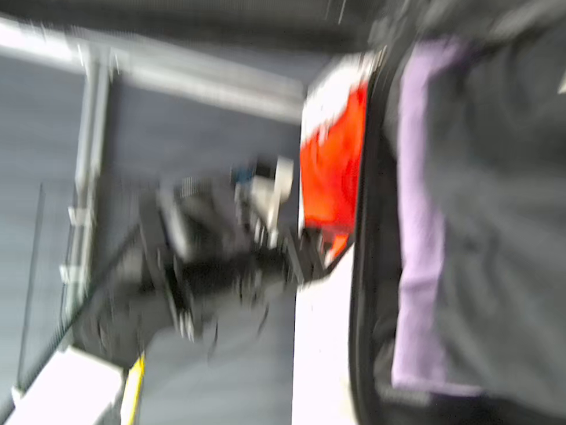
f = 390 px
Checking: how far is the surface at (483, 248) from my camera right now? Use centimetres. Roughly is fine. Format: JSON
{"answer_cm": 24}
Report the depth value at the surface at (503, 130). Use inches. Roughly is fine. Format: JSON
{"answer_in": 9}
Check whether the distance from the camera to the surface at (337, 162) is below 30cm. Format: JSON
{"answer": false}
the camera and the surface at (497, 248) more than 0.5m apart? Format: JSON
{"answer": false}
